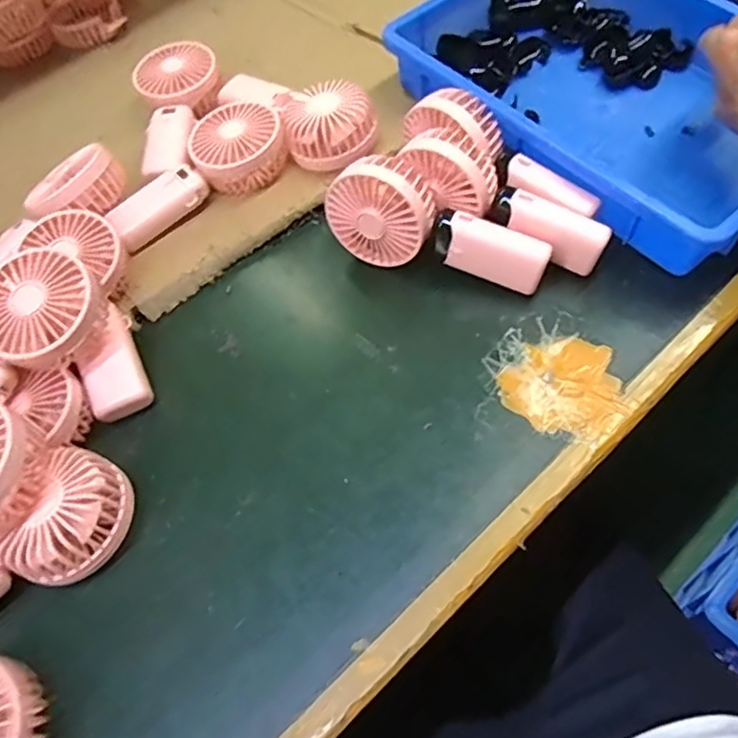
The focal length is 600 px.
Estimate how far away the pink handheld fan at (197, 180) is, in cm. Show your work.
Opposite edges: (106, 216), (283, 127)
Physical span ≈ 18.3 cm
Apparent span = √((283 − 106)² + (216 − 127)²) = 198 px
Depth = focal length × physical span ÷ apparent span = 600 × 18.3 ÷ 198 = 55.5 cm
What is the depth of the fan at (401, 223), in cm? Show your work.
Opposite edges: (331, 182), (530, 295)
Physical span ≈ 18.5 cm
Apparent span = √((530 − 331)² + (295 − 182)²) = 229 px
Depth = focal length × physical span ÷ apparent span = 600 × 18.5 ÷ 229 = 48.5 cm
